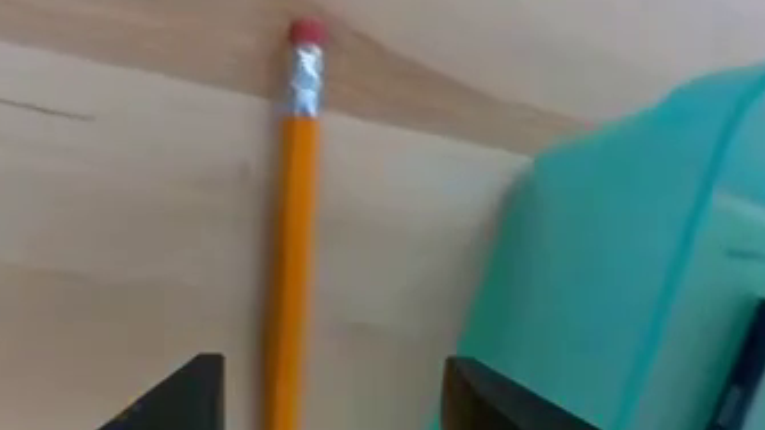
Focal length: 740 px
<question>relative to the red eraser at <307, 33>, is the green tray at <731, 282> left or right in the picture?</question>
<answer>right</answer>
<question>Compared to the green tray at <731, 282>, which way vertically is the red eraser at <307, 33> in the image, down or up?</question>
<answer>up</answer>
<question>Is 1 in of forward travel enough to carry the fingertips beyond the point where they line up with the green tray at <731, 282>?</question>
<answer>No</answer>
